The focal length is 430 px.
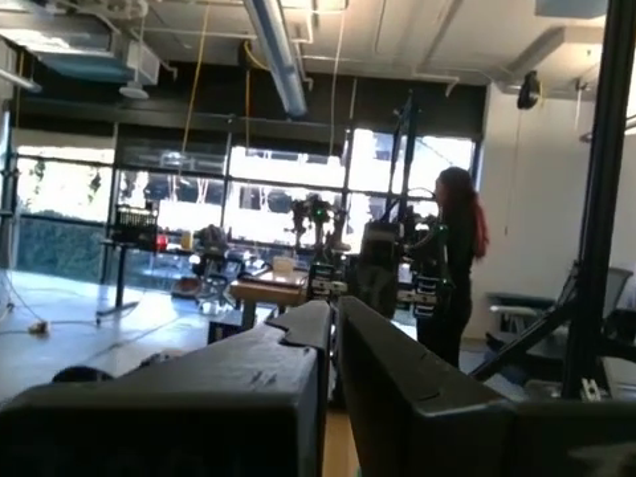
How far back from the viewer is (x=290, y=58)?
3.21 m

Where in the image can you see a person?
[453,252]

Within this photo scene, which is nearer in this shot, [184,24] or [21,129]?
[184,24]

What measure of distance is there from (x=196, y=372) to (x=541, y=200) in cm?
474.9

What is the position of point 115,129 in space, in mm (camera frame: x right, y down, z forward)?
(-2250, -1218, 4641)

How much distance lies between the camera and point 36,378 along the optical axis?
2.52m

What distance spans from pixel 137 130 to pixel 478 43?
357.0 centimetres

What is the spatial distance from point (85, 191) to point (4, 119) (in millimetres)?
1243

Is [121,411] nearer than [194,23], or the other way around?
[121,411]

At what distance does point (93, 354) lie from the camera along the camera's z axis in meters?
3.03

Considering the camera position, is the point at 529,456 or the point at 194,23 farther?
the point at 194,23

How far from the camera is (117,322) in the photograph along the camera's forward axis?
381.7cm

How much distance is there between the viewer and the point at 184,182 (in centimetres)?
460.3

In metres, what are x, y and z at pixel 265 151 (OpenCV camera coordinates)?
(-0.573, -0.941, 4.641)

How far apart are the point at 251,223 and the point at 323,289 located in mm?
4011

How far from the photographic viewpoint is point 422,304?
0.61 m

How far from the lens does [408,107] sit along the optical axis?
217.1cm

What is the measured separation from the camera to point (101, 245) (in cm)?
450.7
